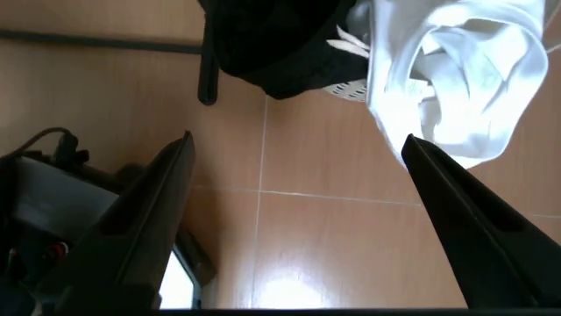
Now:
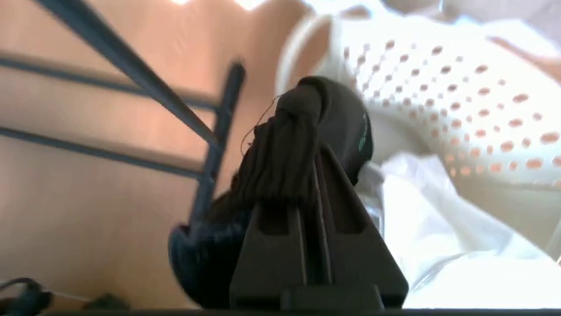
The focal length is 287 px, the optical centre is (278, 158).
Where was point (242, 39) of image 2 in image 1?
out of view
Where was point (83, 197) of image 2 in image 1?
[98, 93]
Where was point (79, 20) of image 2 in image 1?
out of view
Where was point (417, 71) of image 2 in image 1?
out of view
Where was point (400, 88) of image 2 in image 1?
out of view
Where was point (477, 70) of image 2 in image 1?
out of view
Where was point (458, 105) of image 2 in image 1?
out of view
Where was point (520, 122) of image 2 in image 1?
out of view
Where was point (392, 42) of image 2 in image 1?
out of view
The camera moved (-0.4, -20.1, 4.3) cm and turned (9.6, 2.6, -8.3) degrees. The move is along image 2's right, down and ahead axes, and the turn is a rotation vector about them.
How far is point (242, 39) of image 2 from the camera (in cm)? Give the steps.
In image 1: out of view, so can't triangulate
Depth ≈ 73.4 cm
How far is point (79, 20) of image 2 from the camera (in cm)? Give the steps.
In image 1: out of view, so can't triangulate
Depth ≈ 19.7 cm
